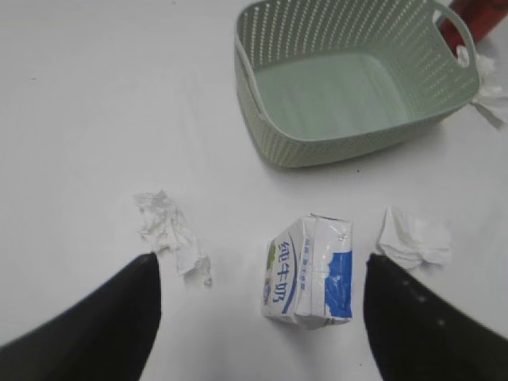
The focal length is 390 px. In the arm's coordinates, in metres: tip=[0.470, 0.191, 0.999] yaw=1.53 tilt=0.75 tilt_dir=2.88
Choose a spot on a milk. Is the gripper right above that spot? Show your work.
Milk: at (309, 262)
Spot straight below the gripper: (204, 312)
Gap right in the picture ≈ 0.060 m
Gap up in the picture ≈ 0.028 m
Picture right, in the arm's axes = (cos(yaw), sin(yaw)) = (cos(1.53), sin(1.53)) = (0.041, 0.999)
Picture up, in the arm's axes = (-sin(yaw), cos(yaw)) = (-0.999, 0.041)
Move = gap right × picture right + gap up × picture up = 0.060 × (0.041, 0.999) + 0.028 × (-0.999, 0.041) = (-0.026, 0.061) m
Goal = tip + move = (0.470, 0.191) + (-0.026, 0.061) = (0.444, 0.252) m
Length of the move = √((-0.026)² + 0.061²) = 0.066 m
Lined up (within 0.02 m)? 0.066 ≥ 0.02, so no
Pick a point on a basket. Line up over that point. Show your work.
Basket: at (343, 78)
Spot straight below the gripper: (204, 312)
Gap right in the picture ≈ 0.142 m
Gap up in the picture ≈ 0.252 m
Picture right, in the arm's axes = (cos(yaw), sin(yaw)) = (cos(1.53), sin(1.53)) = (0.041, 0.999)
Picture up, in the arm's axes = (-sin(yaw), cos(yaw)) = (-0.999, 0.041)
Move = gap right × picture right + gap up × picture up = 0.142 × (0.041, 0.999) + 0.252 × (-0.999, 0.041) = (-0.246, 0.152) m
Goal = tip + move = (0.470, 0.191) + (-0.246, 0.152) = (0.224, 0.343) m
Length of the move = √((-0.246)² + 0.152²) = 0.289 m
Lined up before moving (within 0.02 m)? 0.289 ≥ 0.02, so no
